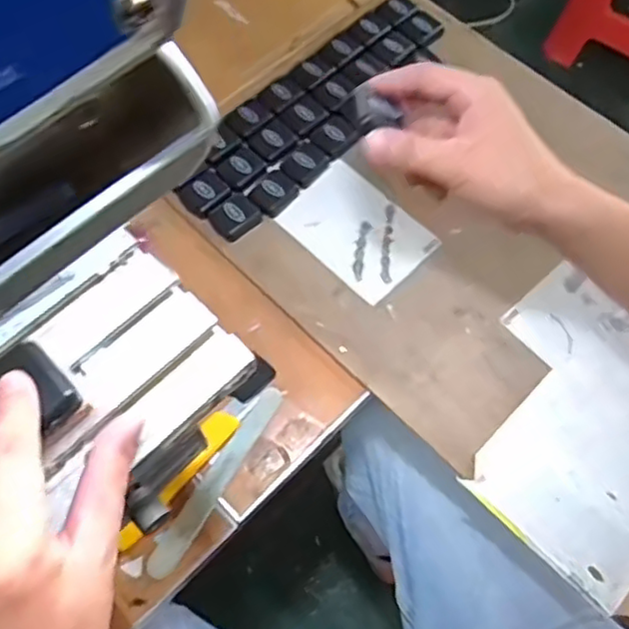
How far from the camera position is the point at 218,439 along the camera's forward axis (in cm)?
54.7

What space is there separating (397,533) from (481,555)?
0.294 feet

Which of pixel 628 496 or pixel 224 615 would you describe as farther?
pixel 224 615

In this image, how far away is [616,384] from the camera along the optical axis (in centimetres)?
57.4

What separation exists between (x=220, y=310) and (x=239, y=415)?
0.104 m

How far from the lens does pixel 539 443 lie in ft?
1.809

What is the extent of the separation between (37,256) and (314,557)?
3.595ft

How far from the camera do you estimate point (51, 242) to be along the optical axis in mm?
136

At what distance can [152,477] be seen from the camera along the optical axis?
38.4 cm

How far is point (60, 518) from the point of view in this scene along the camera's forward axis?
10.16 inches

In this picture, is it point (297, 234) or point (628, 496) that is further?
point (297, 234)

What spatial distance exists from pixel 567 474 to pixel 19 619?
0.441 meters

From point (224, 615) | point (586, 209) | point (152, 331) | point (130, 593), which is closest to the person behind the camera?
point (152, 331)

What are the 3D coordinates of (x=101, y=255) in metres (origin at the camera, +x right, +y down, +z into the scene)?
(-0.122, -0.034, 0.372)

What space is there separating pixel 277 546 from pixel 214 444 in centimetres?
65.4

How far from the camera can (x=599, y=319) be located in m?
0.597

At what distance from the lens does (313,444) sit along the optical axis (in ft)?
1.839

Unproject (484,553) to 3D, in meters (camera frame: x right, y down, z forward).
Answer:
(0.155, 0.218, 0.591)

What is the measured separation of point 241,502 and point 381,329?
0.642 ft

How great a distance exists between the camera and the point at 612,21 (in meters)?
1.510

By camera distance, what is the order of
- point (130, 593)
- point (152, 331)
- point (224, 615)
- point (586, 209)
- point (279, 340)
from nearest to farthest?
point (152, 331)
point (586, 209)
point (130, 593)
point (279, 340)
point (224, 615)

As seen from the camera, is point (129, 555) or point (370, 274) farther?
point (370, 274)

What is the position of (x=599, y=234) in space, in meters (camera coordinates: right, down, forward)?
(0.185, -0.052, 0.422)
